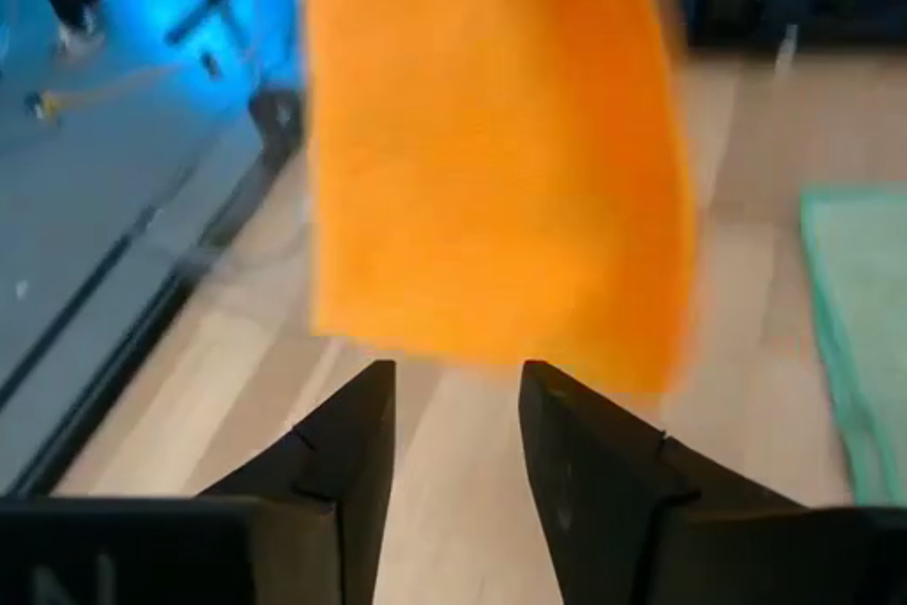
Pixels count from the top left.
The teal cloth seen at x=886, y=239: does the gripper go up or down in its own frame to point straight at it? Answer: down
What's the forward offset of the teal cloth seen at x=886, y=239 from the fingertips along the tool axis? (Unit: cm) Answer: ~26 centimetres
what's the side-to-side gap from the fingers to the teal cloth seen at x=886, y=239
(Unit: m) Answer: right 0.30 metres
